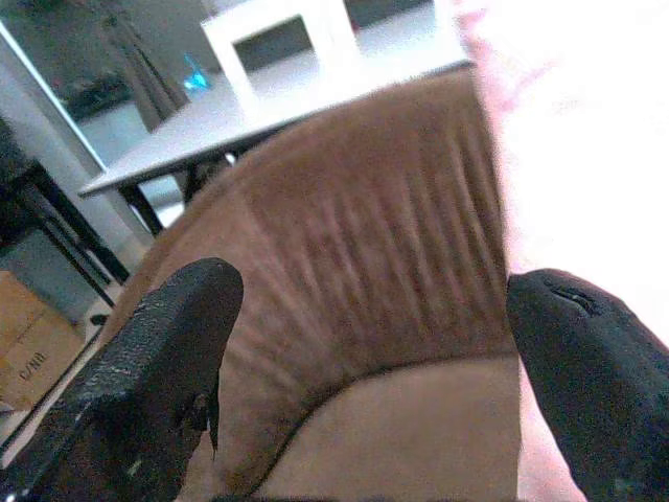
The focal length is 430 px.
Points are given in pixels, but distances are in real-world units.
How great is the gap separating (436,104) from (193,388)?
54.6 centimetres

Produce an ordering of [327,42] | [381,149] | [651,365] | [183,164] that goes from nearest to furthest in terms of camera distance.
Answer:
[651,365]
[381,149]
[183,164]
[327,42]

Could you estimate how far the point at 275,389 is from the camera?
0.608 m

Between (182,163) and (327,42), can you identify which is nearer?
(182,163)

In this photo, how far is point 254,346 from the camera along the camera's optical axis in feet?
1.925

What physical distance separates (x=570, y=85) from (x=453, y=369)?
0.502 m

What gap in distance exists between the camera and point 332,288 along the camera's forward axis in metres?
0.605

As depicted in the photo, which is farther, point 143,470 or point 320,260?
point 320,260

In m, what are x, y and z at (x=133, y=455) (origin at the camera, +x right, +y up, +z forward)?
(-0.030, -0.030, 0.062)

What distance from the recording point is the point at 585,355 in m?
0.072

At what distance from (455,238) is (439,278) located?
0.193 ft

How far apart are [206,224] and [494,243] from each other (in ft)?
1.264

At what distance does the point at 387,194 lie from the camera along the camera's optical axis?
0.568m

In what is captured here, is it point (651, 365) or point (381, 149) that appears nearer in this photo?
point (651, 365)

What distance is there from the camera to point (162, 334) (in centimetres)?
6.7

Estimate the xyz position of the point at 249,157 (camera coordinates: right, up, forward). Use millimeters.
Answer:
(-133, 140, 639)

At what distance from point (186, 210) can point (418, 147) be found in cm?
34.2

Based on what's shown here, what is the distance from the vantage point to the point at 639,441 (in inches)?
2.36

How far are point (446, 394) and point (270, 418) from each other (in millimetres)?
250

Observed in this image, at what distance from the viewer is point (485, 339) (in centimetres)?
60.1

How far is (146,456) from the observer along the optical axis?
64mm

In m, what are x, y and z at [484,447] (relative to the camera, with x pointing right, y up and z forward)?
(0.174, -0.234, 0.510)

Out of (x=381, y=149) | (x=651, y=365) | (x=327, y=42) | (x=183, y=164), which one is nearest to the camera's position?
(x=651, y=365)
